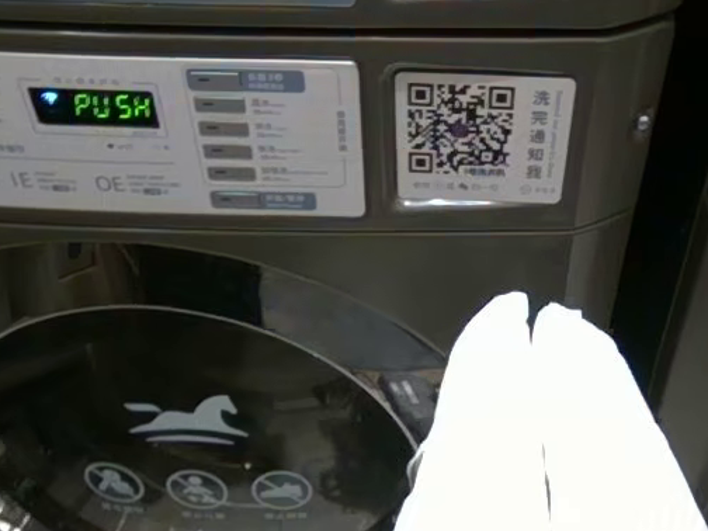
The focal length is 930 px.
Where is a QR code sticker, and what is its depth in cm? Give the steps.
Location: (461, 113)
Edges: (406, 127), (513, 129)
Span in the image = sqrt((513 - 406)**2 + (129 - 127)**2) = 107 px
Physical span ~ 6.1 cm
Distance from the camera = focal length * physical span / span in the image = 930 * 6.1 / 107 = 53.0 cm
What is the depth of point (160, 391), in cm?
73.1
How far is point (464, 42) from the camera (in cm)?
48.6
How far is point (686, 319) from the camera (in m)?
0.67
